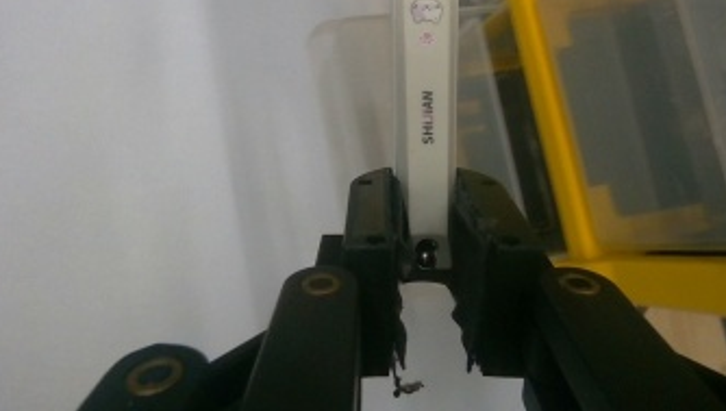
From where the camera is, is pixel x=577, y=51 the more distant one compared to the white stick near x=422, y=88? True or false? True
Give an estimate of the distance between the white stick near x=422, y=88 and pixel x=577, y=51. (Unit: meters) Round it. Approximately 0.13 m
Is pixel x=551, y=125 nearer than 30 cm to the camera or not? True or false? True
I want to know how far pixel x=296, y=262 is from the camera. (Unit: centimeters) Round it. Approximately 28 cm
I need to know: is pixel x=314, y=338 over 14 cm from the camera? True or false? False
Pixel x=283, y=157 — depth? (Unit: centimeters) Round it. Approximately 28 cm
